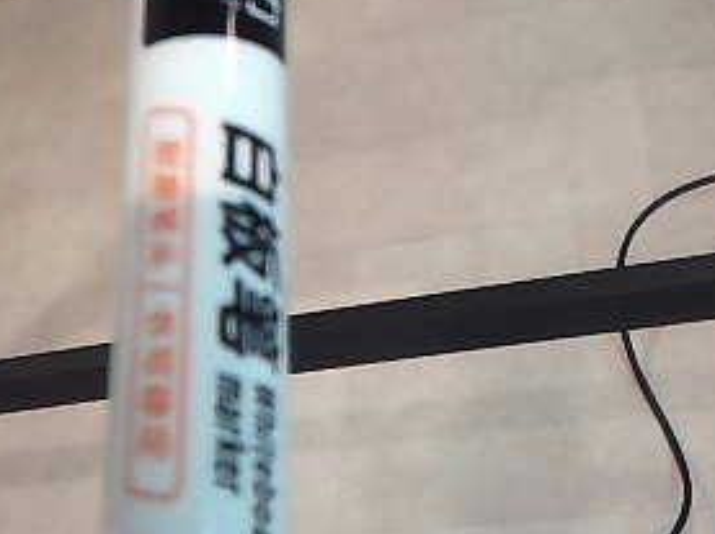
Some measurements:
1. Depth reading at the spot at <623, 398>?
103.4cm.
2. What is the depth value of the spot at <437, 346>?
73.8cm.
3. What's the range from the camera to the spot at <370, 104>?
133.8cm.
